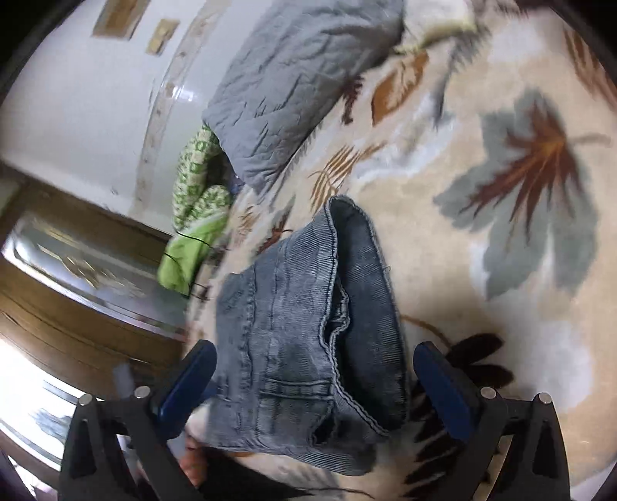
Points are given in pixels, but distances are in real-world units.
(1) Length of the straight line joining the point at (x=327, y=247) and the point at (x=282, y=402)? Reply in plain English.
Solution: Somewhere around 10.9 cm.
(2) From the camera, how far is the point at (x=148, y=342)? Reply in plain English.
Solution: 93.7 cm, roughly.
(3) Need the closer of the point at (x=445, y=190) and the point at (x=180, y=346) to the camera. Reply in plain English.
Solution: The point at (x=445, y=190).
